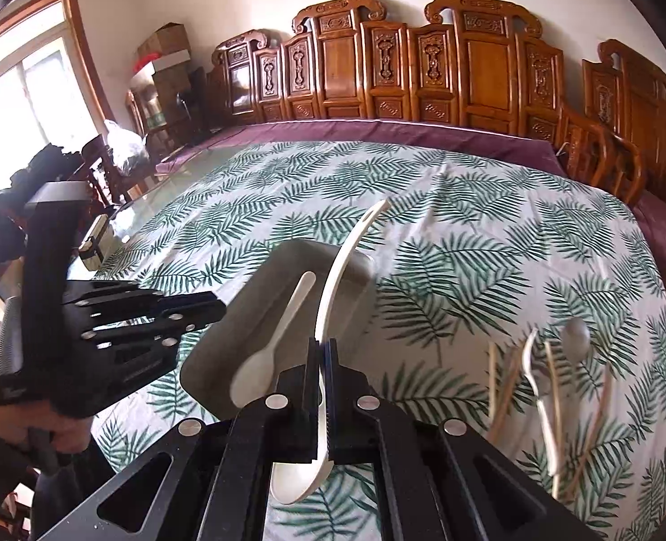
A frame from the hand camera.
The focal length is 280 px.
The distance from the camera to the spot at (308,450) is 0.06 metres.
Of the spot at (241,239) and the small white spoon located at (274,345), the lower depth value goes to the small white spoon located at (274,345).
Depth-wise, of the grey rectangular tray located at (215,336) and the spot at (238,217), the nearer is the grey rectangular tray located at (215,336).
The distance between the lens and the spot at (492,302) is 0.28 metres.
From where the picture was taken, the spot at (426,439) is about 0.07 metres away.
